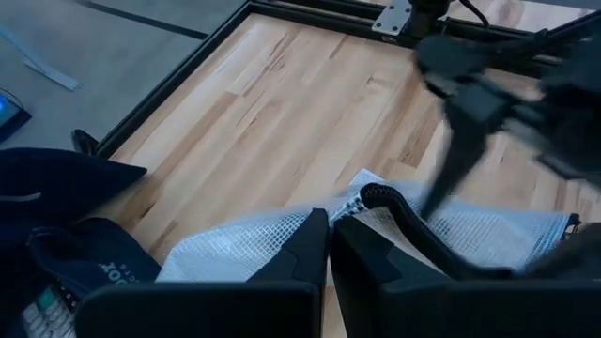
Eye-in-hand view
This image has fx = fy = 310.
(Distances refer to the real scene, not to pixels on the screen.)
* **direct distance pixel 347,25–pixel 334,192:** 1.1 ft
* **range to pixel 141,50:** 7.7 ft
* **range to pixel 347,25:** 1.9 ft
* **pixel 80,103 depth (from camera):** 7.0 ft
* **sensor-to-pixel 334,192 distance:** 1.3 ft
